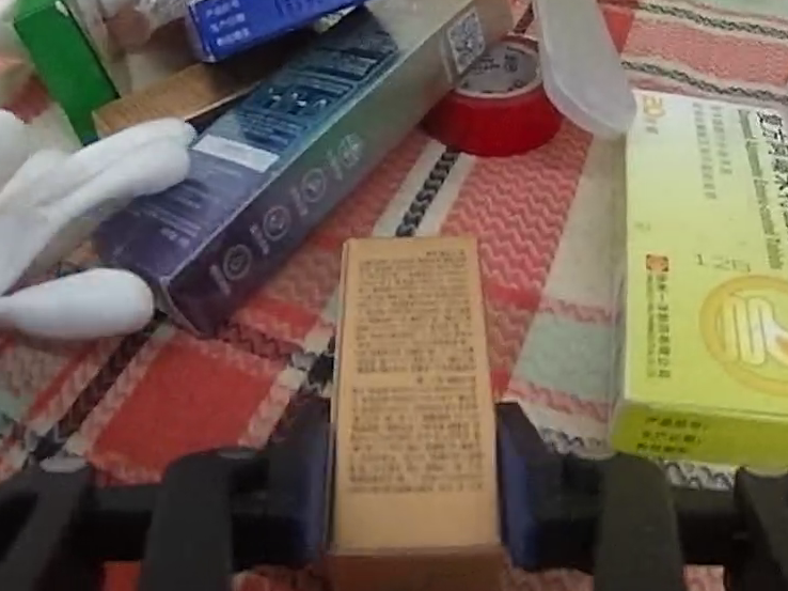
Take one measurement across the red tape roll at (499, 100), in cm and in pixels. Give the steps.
Real size ≈ 3.3 cm
Opposite edges: (466, 75), (542, 145)
Size in the image = √((542 - 466)² + (145 - 75)²) = 103 px
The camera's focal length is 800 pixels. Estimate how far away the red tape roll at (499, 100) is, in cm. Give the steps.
Depth = focal length · real size / size in the image = 800 · 3.3 / 103 = 25.6 cm
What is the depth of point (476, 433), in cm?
12.9
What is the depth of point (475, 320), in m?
0.148
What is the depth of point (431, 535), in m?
0.116
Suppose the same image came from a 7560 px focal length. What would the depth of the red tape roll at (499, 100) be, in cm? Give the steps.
Depth = focal length · real size / size in the image = 7560 · 3.3 / 103 = 242.2 cm
